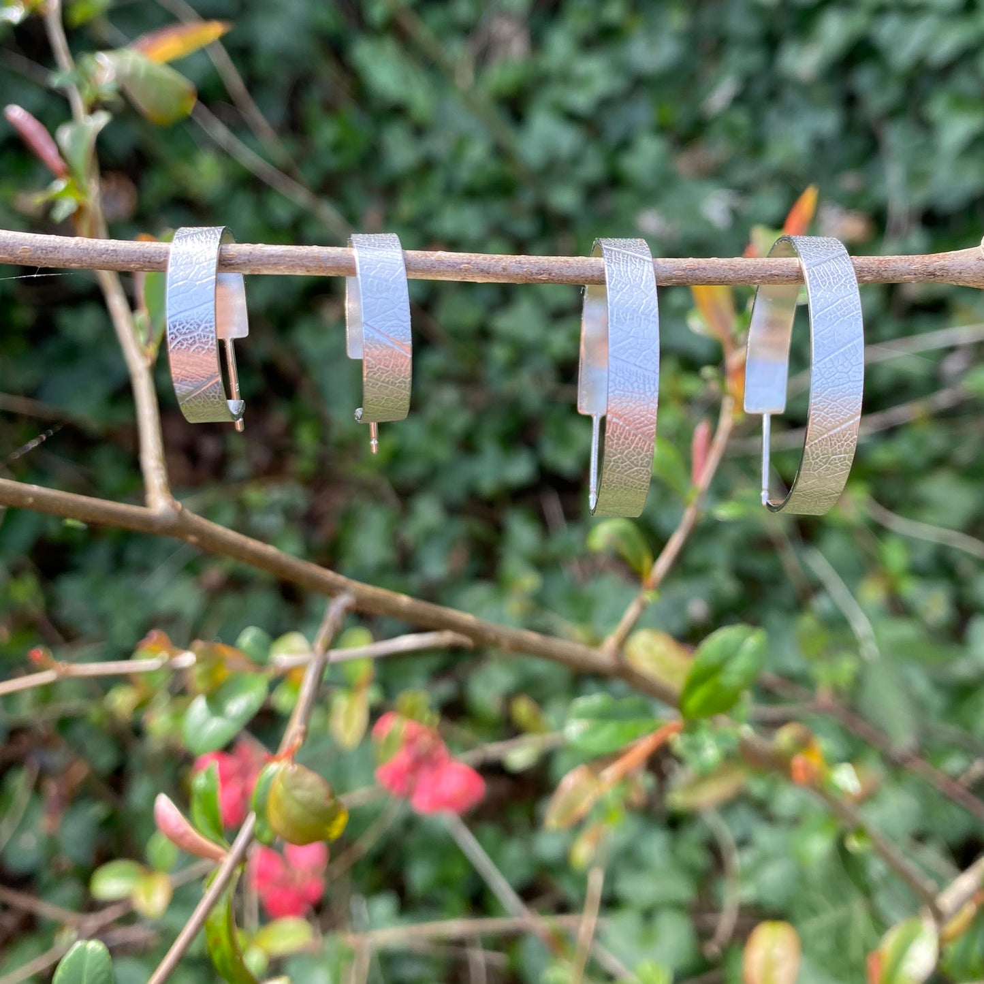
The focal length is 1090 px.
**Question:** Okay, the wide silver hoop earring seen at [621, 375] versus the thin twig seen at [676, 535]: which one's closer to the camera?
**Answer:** The wide silver hoop earring is nearer the lens.

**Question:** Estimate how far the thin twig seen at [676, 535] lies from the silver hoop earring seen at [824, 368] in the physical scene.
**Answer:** ~5.6 cm

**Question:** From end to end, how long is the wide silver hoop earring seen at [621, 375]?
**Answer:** Probably 2.7 cm.

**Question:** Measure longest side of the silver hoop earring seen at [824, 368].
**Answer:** close to 2.7 cm

